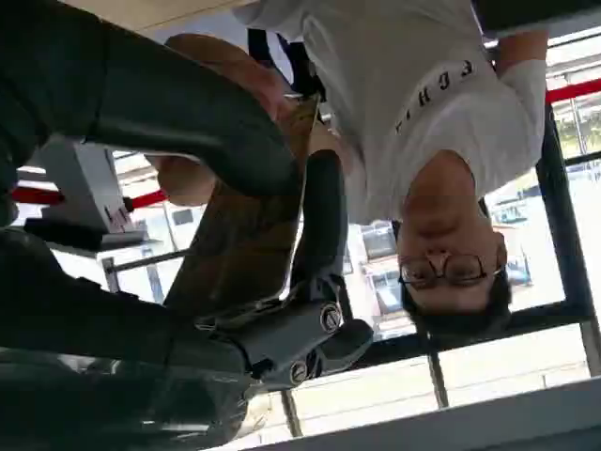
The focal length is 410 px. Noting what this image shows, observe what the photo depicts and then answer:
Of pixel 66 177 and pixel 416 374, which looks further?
pixel 416 374

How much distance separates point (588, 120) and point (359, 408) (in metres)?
3.152

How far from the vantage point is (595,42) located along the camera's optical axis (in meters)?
3.222

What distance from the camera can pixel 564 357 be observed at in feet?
11.599

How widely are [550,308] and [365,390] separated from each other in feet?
5.755

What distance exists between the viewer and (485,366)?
3.620 meters

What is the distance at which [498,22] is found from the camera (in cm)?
23.3

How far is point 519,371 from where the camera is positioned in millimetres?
3596

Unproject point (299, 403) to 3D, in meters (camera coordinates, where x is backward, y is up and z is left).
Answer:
(-3.842, -1.694, 0.014)

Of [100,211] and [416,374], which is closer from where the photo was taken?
[100,211]

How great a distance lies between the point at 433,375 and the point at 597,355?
4.515ft

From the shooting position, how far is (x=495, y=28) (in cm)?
23.4

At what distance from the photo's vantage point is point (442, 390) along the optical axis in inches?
144.66

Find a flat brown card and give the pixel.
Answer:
[242,241]

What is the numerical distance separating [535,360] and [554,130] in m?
1.985

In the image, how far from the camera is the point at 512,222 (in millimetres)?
3380

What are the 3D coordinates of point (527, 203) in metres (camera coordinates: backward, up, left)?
(-3.343, 0.182, -1.869)
